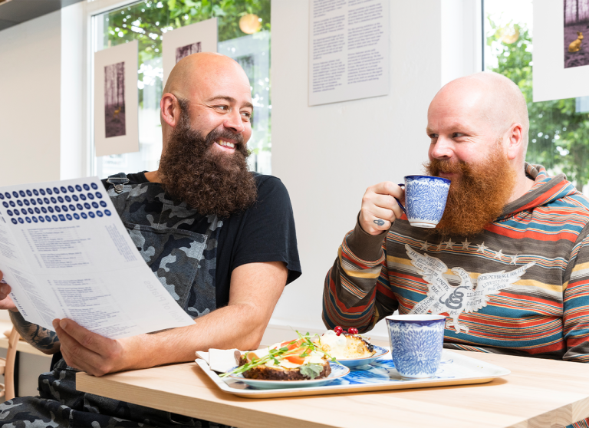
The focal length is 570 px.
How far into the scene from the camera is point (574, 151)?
7.65 ft

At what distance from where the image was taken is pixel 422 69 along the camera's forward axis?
2.51 meters

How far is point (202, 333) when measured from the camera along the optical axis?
3.97 feet

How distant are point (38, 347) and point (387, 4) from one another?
2.05 metres

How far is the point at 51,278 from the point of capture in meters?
0.92

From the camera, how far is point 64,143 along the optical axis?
425 centimetres

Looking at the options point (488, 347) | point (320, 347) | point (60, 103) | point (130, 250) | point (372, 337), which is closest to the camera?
point (130, 250)

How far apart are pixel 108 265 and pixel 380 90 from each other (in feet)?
6.63

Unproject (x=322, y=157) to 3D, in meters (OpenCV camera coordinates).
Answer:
(0.14, -0.28, 2.86)

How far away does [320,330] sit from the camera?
2.79 m

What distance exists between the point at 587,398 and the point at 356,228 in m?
0.69

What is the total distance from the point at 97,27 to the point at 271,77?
194 cm

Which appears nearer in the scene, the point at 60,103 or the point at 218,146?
the point at 218,146

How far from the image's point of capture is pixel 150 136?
13.2ft

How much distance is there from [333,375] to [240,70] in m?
1.21

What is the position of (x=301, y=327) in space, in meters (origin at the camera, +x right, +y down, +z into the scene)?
(0.03, 0.59, 2.92)

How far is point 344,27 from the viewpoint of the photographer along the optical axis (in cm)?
278

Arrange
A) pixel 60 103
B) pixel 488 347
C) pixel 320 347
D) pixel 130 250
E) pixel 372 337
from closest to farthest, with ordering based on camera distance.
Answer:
pixel 130 250 → pixel 320 347 → pixel 488 347 → pixel 372 337 → pixel 60 103

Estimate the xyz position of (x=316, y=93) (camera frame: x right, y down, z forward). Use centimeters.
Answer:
(11, -61, 287)

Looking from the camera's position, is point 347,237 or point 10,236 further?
point 347,237

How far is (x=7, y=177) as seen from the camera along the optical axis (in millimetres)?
4570

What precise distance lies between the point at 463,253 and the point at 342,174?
1360 millimetres

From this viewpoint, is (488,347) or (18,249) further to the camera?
(488,347)
